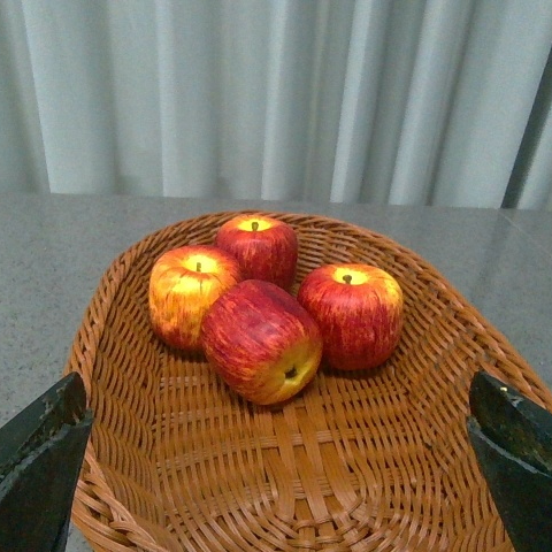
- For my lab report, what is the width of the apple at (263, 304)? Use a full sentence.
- To grasp the apple at (263, 304), the gripper must open about 73 millimeters.
